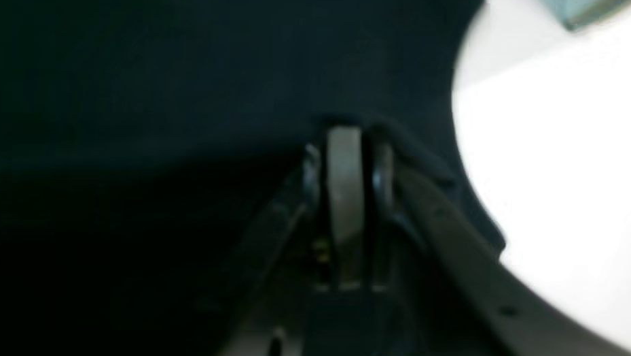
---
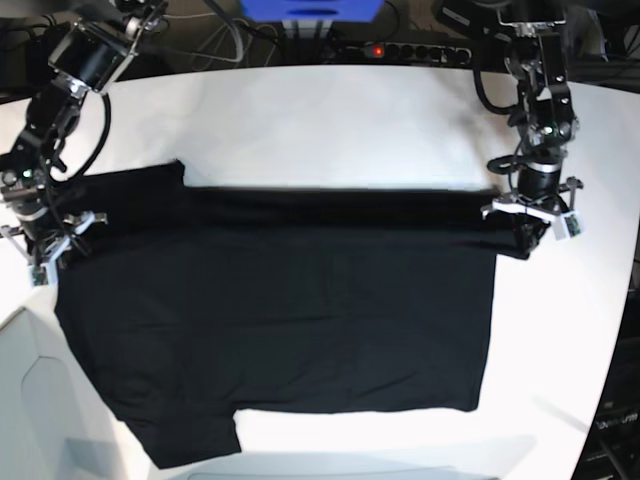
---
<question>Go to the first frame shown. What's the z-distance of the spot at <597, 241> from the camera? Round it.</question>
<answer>0.23 metres</answer>
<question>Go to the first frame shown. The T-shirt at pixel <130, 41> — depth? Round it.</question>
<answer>0.18 metres</answer>
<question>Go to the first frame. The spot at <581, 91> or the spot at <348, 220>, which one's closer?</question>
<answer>the spot at <348, 220></answer>
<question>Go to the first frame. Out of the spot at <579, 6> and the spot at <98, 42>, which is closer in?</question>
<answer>the spot at <98, 42></answer>
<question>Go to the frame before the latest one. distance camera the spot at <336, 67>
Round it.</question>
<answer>0.19 metres</answer>
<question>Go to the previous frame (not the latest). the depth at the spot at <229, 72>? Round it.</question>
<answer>0.18 metres</answer>
